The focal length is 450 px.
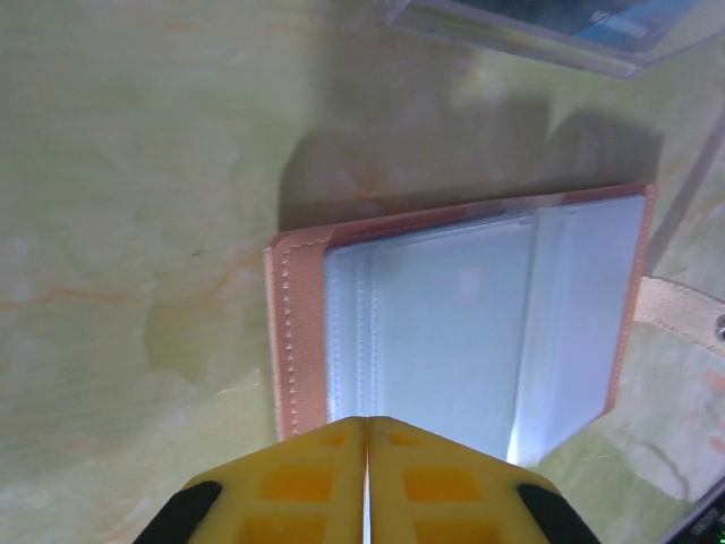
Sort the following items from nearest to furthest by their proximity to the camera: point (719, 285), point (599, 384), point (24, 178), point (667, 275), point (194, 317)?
point (24, 178) → point (194, 317) → point (599, 384) → point (667, 275) → point (719, 285)

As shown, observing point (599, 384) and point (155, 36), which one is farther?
point (599, 384)

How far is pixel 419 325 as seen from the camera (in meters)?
0.115

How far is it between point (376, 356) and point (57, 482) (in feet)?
0.234

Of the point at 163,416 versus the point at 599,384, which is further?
the point at 599,384

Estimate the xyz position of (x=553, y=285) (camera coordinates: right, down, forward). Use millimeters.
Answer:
(61, 4, 141)

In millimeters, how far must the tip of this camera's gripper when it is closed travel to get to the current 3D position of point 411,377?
26

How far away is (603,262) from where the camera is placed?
0.157 meters

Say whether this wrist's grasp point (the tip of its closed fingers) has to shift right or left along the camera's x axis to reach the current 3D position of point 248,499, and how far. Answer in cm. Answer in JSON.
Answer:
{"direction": "left", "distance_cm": 1.7}

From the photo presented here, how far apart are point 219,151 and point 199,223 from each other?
1.5 cm

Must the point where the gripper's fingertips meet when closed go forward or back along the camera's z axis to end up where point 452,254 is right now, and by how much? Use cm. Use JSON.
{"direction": "forward", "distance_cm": 1.8}

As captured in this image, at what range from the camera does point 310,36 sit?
0.092 meters

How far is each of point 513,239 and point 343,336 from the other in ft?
0.182

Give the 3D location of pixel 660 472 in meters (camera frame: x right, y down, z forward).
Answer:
(0.195, 0.131, 0.288)

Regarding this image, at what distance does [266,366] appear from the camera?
107mm

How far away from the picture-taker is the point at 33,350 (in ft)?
0.262

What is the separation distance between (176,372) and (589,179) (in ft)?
0.483

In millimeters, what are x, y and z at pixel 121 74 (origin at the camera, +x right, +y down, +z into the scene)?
(-42, -34, 76)

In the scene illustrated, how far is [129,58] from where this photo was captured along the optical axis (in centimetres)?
7.6

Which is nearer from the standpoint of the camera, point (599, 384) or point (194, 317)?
point (194, 317)

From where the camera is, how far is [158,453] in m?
0.098

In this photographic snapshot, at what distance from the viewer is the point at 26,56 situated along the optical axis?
6.9 centimetres

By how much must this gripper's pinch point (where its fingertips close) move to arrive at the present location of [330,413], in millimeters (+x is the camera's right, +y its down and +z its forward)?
(-9, 5, 16)

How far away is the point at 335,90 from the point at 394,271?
4.3 centimetres

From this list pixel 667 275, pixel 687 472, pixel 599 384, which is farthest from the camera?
pixel 687 472

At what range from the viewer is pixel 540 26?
114 millimetres
